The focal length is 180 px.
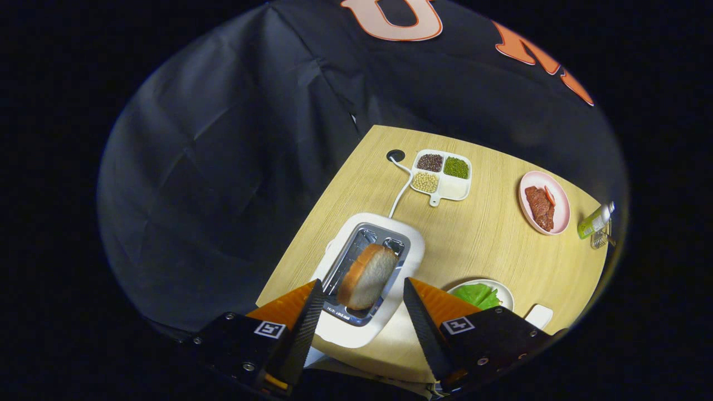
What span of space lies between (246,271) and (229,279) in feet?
0.340

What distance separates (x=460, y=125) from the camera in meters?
0.545

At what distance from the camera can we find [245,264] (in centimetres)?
68.2

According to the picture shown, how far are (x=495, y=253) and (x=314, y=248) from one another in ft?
1.398

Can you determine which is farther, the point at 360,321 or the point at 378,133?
the point at 378,133

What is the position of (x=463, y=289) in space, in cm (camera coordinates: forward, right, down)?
(27.7, 19.4, 17.8)

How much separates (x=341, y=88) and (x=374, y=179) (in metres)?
0.543

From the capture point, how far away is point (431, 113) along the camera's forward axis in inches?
23.44

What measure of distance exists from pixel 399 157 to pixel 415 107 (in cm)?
34.8

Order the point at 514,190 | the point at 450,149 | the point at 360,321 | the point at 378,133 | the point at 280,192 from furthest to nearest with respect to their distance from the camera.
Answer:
the point at 280,192
the point at 378,133
the point at 450,149
the point at 514,190
the point at 360,321

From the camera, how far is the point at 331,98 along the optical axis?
66.1cm

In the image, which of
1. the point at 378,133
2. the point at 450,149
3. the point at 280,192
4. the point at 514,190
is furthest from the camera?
the point at 280,192

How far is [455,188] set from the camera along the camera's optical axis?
1.301 ft

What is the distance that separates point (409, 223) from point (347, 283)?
0.272 m

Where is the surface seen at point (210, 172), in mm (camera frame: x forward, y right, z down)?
(474, -539, -145)

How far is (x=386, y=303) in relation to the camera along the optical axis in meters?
0.185

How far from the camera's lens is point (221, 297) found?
56.5 cm

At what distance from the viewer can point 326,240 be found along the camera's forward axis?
438mm

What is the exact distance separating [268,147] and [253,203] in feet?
0.899

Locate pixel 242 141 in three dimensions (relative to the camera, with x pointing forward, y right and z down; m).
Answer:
(0.533, -0.443, -0.285)

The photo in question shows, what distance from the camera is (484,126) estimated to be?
464 millimetres

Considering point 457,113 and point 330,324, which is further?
point 457,113
